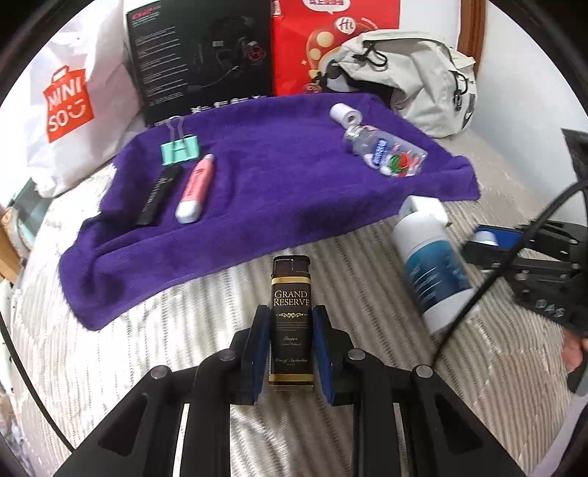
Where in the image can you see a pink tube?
(194, 189)

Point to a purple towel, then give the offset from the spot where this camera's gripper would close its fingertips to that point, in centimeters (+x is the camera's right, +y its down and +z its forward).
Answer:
(279, 184), offset (-0.9, -9.5, 5.5)

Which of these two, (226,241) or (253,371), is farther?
(226,241)

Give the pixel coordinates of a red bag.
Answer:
(312, 48)

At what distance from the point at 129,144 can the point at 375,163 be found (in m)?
0.282

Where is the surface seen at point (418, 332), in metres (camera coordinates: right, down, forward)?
(0.080, 0.049, 0.118)

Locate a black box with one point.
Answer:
[201, 55]

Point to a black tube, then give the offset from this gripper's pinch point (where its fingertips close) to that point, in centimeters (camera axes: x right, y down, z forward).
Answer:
[157,195], offset (-11.6, -8.7, 3.9)

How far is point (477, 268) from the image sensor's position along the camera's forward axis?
0.142m

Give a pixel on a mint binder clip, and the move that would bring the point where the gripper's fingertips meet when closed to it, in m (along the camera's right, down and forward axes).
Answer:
[180,147], offset (-0.119, -0.151, 0.074)

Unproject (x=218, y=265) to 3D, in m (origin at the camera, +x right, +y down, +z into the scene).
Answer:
(-0.046, 0.007, 0.140)

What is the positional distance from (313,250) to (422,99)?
300mm

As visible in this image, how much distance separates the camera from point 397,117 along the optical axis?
8.92 inches

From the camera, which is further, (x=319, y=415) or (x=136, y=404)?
(x=319, y=415)

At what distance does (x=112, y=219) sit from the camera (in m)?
0.130

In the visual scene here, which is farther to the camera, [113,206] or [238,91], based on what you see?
[238,91]

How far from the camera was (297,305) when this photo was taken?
0.393 feet

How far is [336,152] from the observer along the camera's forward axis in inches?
8.53

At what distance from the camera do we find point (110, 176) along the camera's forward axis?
22.8cm

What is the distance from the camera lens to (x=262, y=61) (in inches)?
9.72

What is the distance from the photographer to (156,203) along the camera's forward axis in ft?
0.537

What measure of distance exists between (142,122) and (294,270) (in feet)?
1.155

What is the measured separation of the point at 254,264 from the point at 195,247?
0.041m
